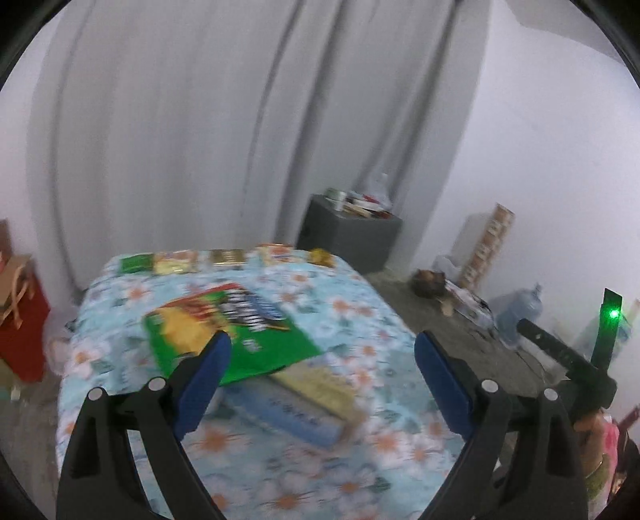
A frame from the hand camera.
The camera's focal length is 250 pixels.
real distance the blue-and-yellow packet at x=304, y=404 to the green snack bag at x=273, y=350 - 6.9 cm
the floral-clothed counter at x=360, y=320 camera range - 42.3 cm
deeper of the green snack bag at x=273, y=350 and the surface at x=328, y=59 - The surface at x=328, y=59
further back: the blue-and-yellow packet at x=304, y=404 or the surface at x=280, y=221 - The surface at x=280, y=221
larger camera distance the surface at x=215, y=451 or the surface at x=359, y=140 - The surface at x=359, y=140
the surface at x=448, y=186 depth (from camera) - 131.2 cm
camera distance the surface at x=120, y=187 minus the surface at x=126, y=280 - 37.5 cm
